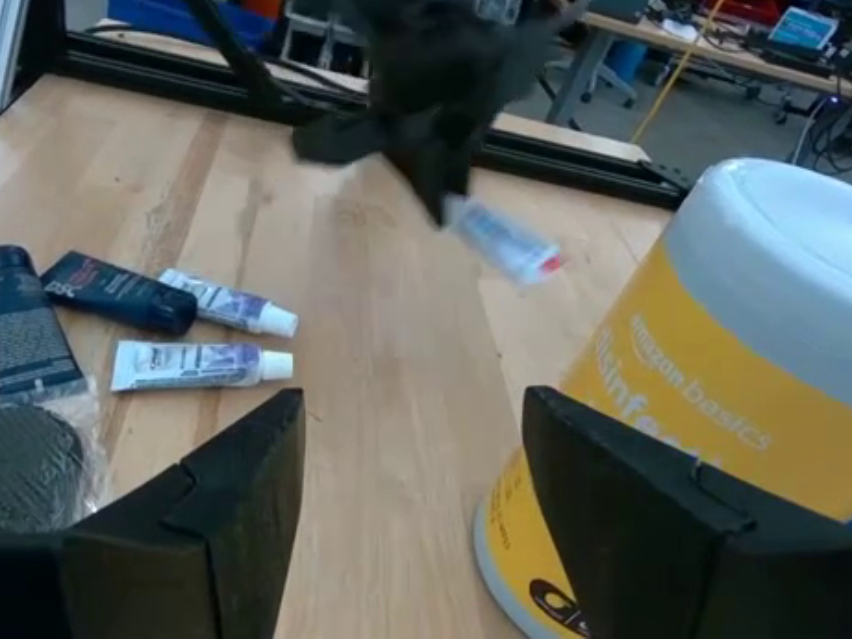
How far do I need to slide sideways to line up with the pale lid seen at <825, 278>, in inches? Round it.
5 inches right

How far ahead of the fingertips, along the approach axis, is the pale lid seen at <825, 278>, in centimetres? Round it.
approximately 6 centimetres

